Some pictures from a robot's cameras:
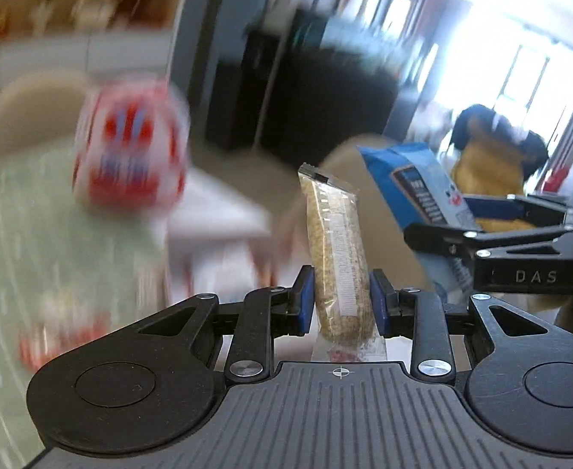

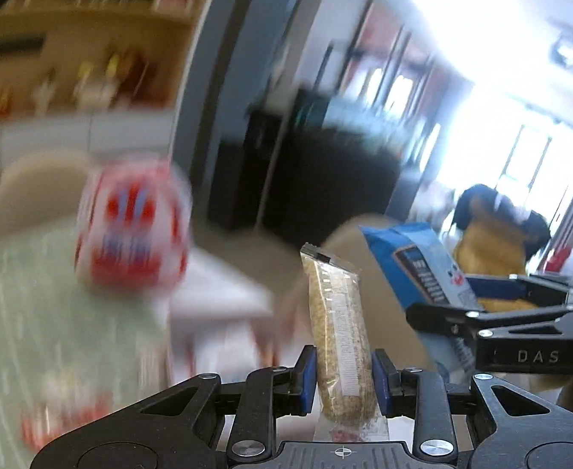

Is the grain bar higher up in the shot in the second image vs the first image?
No.

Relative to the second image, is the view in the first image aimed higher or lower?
Lower.

